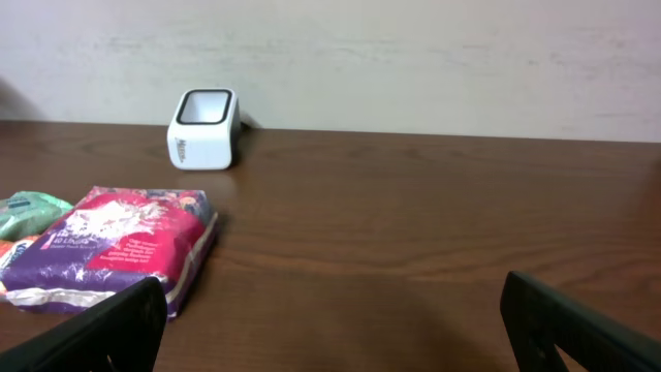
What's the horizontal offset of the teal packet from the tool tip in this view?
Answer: left 30.4 cm
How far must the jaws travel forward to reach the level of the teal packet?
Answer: 22.3 cm
